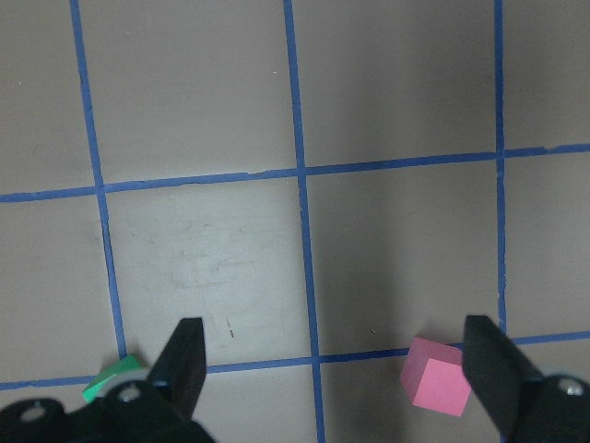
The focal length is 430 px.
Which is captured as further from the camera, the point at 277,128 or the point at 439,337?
the point at 439,337

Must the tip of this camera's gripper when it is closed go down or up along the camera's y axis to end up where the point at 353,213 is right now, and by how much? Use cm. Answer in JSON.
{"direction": "up", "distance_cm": 4.6}

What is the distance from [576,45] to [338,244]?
35.9 cm

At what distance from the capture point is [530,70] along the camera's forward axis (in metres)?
0.499

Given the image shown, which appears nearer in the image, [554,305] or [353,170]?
[353,170]

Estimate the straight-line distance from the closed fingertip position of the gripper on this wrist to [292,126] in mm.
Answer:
372

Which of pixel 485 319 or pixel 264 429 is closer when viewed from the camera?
pixel 485 319

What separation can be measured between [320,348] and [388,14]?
40.4cm

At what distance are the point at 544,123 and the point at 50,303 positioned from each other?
24.84 inches

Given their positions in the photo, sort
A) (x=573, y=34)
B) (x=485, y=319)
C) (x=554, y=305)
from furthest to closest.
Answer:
(x=554, y=305) > (x=573, y=34) > (x=485, y=319)

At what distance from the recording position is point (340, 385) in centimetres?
55.1

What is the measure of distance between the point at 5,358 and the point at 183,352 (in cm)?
54.7

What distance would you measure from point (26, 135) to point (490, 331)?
53.7 cm

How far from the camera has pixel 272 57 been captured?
19.22 inches

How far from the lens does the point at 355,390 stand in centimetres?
55.2

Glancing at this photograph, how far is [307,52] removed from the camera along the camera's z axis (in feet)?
1.602

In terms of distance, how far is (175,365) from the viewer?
0.373ft

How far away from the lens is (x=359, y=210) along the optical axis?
0.518 metres

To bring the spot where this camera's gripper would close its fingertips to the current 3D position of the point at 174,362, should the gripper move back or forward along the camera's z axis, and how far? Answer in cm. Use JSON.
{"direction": "back", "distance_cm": 4.5}

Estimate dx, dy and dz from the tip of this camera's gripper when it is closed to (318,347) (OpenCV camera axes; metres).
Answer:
(0.009, 0.121, 0.383)

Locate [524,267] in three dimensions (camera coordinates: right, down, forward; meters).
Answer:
(0.276, 0.059, 0.536)

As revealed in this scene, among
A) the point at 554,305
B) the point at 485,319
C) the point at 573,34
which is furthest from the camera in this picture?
the point at 554,305

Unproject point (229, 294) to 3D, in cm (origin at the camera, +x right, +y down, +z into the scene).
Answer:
(-9.0, 9.2, 52.9)

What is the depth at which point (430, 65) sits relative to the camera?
49.5 cm

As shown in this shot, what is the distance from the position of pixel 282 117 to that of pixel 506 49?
0.884ft

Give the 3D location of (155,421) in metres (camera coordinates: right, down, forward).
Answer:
(-0.029, 0.040, 0.086)

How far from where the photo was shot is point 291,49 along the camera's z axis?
487 millimetres
